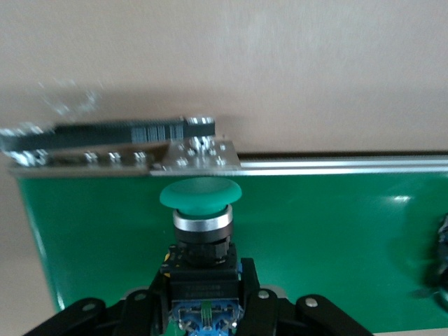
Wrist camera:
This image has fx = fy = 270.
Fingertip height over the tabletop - 9.2 cm
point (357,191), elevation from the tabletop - 7.1 cm
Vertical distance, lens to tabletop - 22.2 cm
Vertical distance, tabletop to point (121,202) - 6.9 cm
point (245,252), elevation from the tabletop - 7.1 cm
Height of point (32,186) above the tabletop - 6.7 cm
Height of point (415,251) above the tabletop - 7.0 cm
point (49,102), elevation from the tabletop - 0.0 cm
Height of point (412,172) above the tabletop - 7.1 cm
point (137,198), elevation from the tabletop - 6.9 cm
